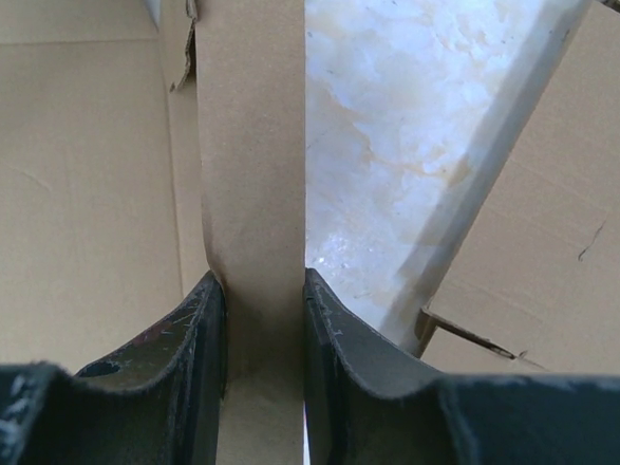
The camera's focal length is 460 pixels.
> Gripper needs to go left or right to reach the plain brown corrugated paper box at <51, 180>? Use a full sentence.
From the hand's current position, the plain brown corrugated paper box at <51, 180> is to the left.
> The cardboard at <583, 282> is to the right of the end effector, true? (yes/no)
yes
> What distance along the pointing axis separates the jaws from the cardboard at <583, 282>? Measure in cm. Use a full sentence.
In the gripper's forward direction, the gap from the tips to the cardboard at <583, 282> measures 4.6 cm.
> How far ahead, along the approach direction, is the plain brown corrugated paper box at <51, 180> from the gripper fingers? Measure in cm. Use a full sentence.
Along the tool axis, the plain brown corrugated paper box at <51, 180> sits beyond the tool tip by 9.0 cm.
